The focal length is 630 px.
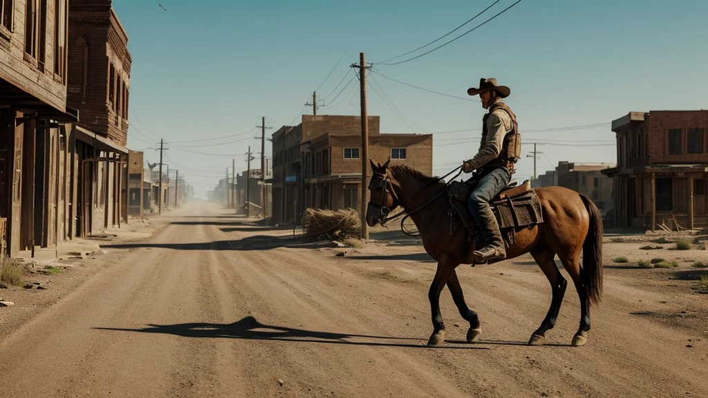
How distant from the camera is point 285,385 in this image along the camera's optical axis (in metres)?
5.68

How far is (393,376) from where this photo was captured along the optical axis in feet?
19.7

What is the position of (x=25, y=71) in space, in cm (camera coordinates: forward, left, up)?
(1362, 706, 274)

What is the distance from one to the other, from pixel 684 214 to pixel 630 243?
9.99 meters

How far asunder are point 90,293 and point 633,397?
370 inches

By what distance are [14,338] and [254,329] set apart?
2.81m

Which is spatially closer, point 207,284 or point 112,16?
point 207,284

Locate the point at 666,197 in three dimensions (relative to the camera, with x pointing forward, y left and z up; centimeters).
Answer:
(3362, -1657, 6)

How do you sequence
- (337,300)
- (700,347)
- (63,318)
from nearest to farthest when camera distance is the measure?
(700,347) < (63,318) < (337,300)

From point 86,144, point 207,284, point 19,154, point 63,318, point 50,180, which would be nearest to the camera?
point 63,318

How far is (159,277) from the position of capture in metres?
14.1

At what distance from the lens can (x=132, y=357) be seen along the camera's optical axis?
6.63m

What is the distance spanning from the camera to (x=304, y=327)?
843 cm

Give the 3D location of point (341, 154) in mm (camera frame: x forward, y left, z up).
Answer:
(41875, 846, 2948)

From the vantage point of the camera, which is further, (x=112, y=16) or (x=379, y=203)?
(x=112, y=16)

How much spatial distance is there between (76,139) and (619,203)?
1173 inches

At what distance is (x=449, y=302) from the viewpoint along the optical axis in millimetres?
10695

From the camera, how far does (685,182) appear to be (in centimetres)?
3344

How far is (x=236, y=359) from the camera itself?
6.62m

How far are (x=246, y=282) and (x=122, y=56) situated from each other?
90.6ft

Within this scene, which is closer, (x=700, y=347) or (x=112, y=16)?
(x=700, y=347)

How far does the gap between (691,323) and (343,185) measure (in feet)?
101

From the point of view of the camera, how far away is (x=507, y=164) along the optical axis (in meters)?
7.97
